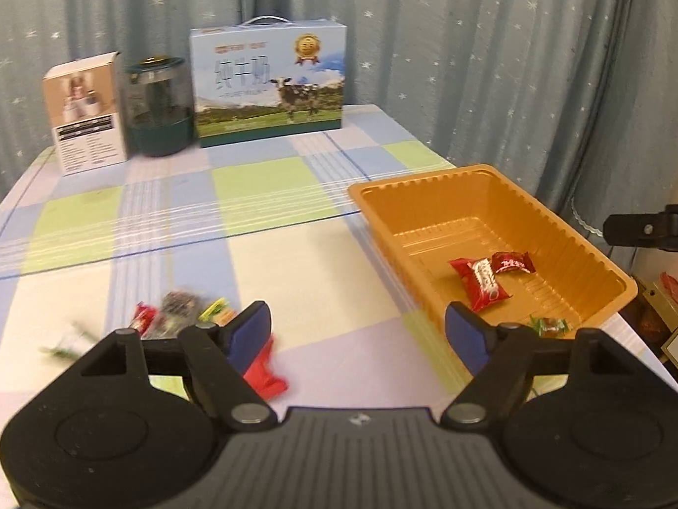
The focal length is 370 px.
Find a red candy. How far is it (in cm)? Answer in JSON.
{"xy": [486, 292], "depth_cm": 34.5}
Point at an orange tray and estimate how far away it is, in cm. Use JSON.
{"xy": [425, 220], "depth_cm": 45.8}
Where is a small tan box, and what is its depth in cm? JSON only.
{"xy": [82, 91], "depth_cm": 45.4}
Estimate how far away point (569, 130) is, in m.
1.235
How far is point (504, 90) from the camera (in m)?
1.095
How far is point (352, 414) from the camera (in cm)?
6.1
